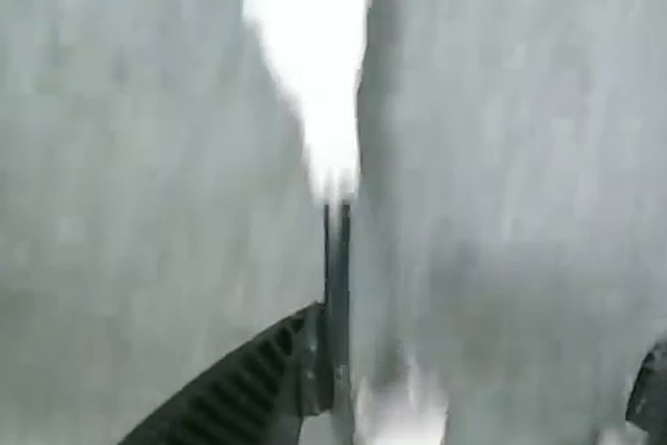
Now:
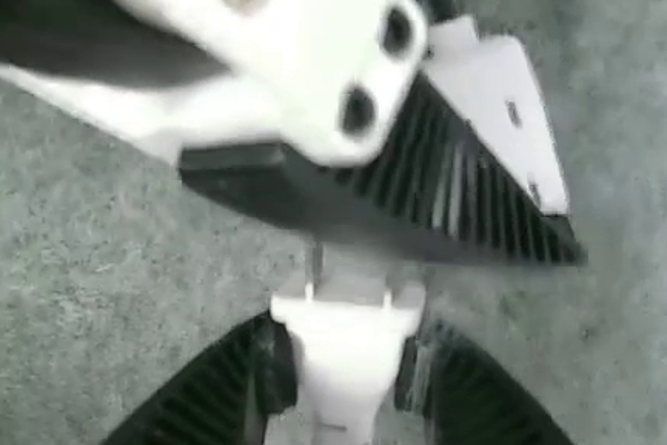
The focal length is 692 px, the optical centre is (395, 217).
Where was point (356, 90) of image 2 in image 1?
moved
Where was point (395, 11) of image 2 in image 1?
moved
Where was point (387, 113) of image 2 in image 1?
moved
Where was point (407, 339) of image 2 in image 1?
moved
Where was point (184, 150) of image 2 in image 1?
moved
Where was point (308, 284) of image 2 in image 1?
moved
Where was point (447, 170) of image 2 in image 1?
moved
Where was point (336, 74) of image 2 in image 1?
moved
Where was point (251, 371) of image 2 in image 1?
on the gripper
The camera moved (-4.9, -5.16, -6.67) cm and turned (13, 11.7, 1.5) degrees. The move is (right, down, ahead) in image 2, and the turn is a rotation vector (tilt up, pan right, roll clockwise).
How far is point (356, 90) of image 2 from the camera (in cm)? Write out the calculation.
In image 1: it moved, so can't triangulate
Depth by eye ≈ 6.9 cm
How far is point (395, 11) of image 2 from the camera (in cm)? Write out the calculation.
In image 1: it moved, so can't triangulate
Depth by eye ≈ 7.1 cm
